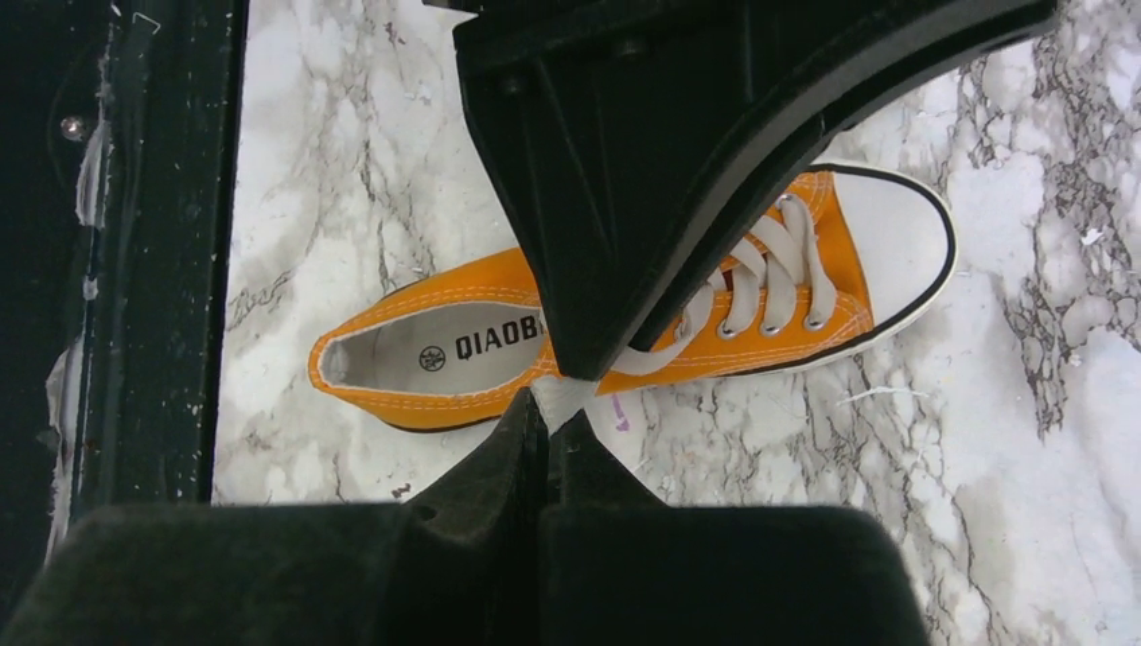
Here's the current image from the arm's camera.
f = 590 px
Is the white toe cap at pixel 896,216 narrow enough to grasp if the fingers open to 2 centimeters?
no
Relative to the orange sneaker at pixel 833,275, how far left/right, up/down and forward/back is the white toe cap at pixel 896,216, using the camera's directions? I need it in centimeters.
right 2.5, up 2.3, forward 0.2
